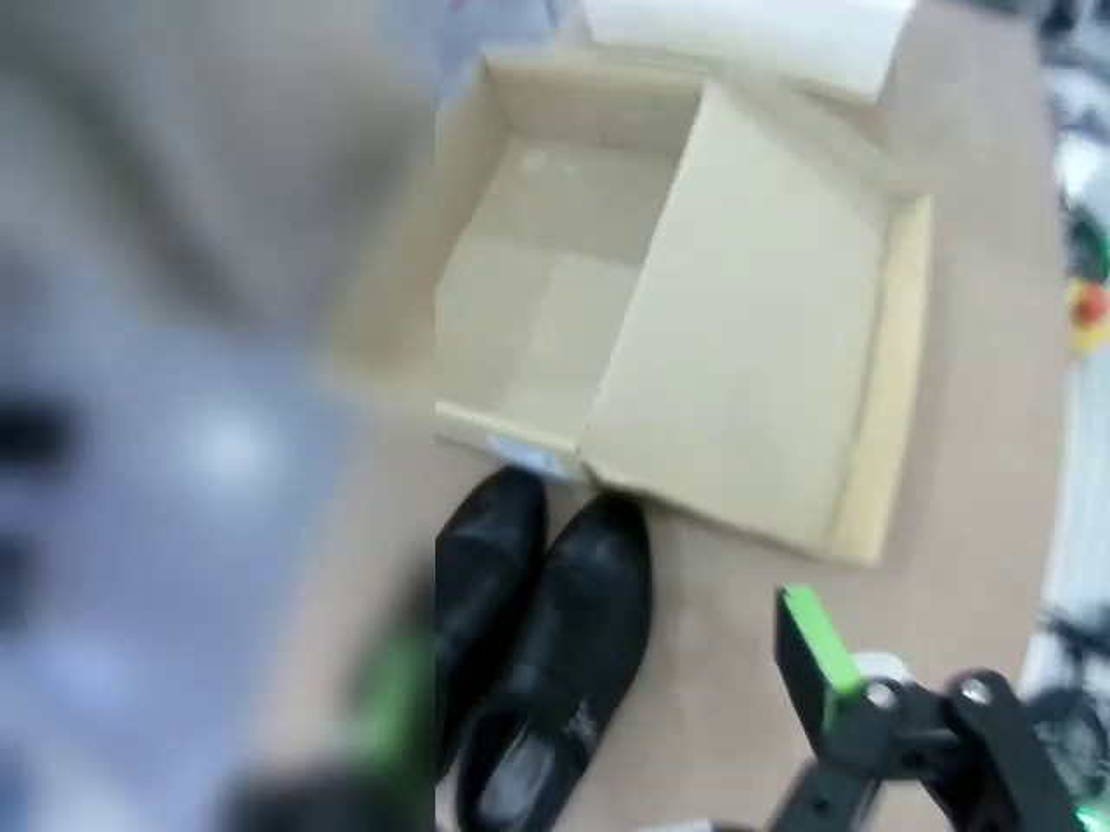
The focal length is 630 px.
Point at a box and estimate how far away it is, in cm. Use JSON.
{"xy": [672, 264], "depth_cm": 39.6}
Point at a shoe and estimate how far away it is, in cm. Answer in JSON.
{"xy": [538, 728], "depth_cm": 35.3}
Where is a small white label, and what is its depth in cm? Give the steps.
Location: (510, 446)
Edges: (489, 443), (560, 467)
Size in pixels = √((560 - 489)² + (467 - 443)²) = 75 px
Physical size ≈ 5.2 cm
Depth = focal length × physical size / size in pixels = 630 × 5.2 / 75 = 43.7 cm
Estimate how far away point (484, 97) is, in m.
0.505
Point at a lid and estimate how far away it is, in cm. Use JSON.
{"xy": [725, 415], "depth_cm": 40.3}
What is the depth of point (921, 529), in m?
0.422
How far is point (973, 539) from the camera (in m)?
0.411
